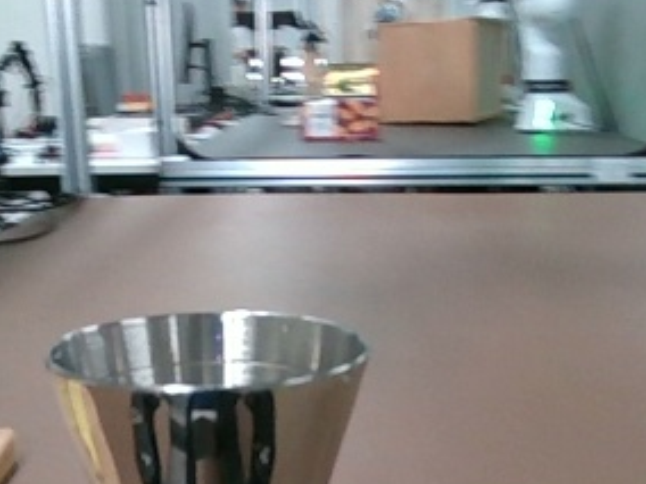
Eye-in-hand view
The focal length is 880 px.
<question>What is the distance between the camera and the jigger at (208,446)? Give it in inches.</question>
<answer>Its depth is about 4.2 in.</answer>
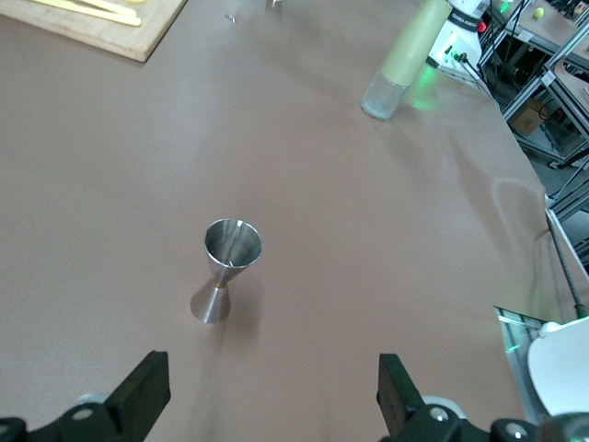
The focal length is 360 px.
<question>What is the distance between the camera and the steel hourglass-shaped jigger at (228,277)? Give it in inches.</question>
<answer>Its depth is about 11.7 in.</answer>
